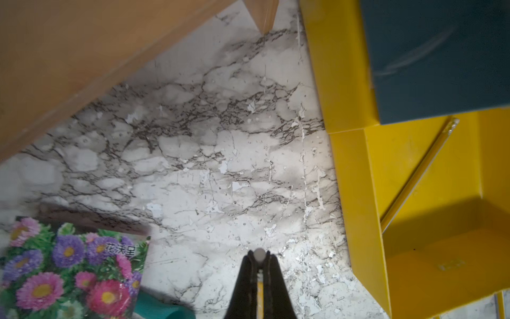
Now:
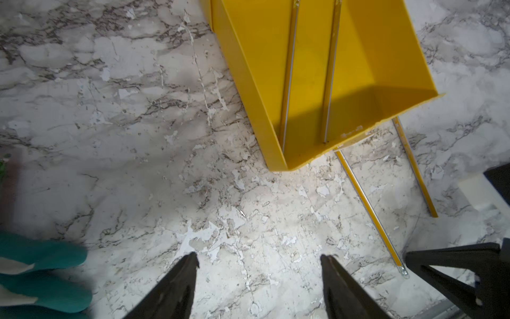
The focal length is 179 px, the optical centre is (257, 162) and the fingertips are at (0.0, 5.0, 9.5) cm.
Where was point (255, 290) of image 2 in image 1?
out of view
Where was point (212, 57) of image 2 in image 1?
[319, 155]
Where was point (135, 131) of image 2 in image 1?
[241, 221]
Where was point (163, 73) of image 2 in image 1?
[271, 169]
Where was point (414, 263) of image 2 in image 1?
out of view
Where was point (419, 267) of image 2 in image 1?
out of view
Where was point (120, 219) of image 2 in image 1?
[221, 293]
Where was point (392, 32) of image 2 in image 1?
out of view
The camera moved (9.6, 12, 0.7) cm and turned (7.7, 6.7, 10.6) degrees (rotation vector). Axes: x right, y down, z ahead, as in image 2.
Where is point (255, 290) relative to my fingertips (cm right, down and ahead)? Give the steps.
Same point in image 1: out of view, so can't triangulate
Depth by eye ≈ 19.0 cm
Right of the camera ≈ -0.2 cm
Down from the camera ≈ 12.7 cm
From the fingertips = (right, down, depth) - fingertips = (-0.2, 12.7, 19.0) - (0.0, 5.0, 9.5) = (-0.2, 7.7, 9.5) cm
Would closing now pinch that exact spot? no
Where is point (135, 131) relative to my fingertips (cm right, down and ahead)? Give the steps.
Same point in image 1: (241, 221)
Lens distortion: small
Corrected for the turn = (241, 221) rotated by (-7.7, -6.7, -10.6) degrees = (232, 254)
Parallax in y = 254 - 131 = 123 px
Pixels from centre = 254 - 162 = 92 px
Depth = (focal length * move down - pixels from centre * move ahead) / parallax = (179 * 12 - 92 * 0.7) / 123 = (2148 - 64.4) / 123 = 2083.6 / 123 = 16.9 cm
Right of the camera = (x - centre x) * depth / focal length = (135 - 257) * 16.9 / 179 = -11.5 cm
Down from the camera = (y - centre y) * depth / focal length = (131 - 162) * 16.9 / 179 = -2.9 cm
From the fingertips = (right, down, depth) - fingertips = (-11.5, -2.9, 16.9) - (0.0, 5.0, 9.5) = (-11.5, -7.9, 7.4) cm
Would closing now pinch that exact spot? no
